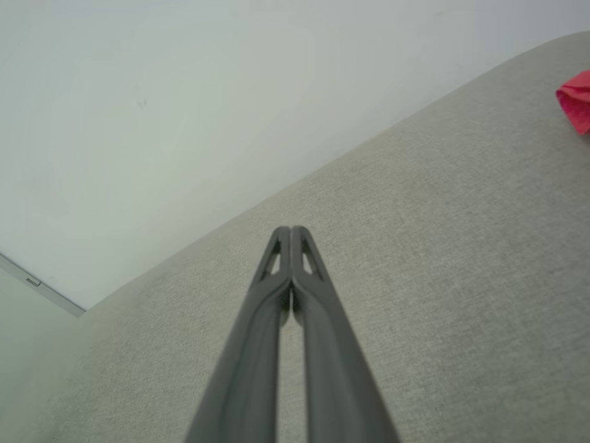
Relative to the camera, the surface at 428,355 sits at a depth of 18.1 centimeters.
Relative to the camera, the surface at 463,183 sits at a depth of 26.1 centimeters.
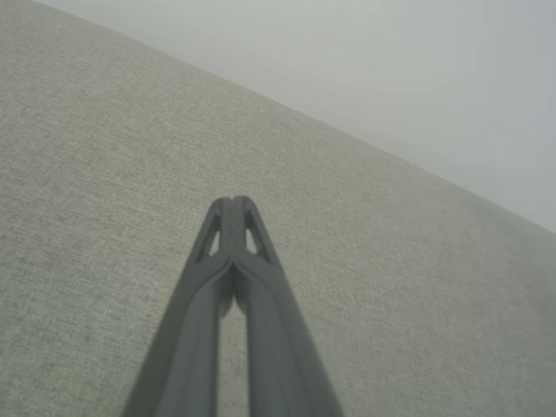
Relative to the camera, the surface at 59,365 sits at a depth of 15.9 centimeters.
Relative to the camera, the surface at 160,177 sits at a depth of 25.5 centimeters.
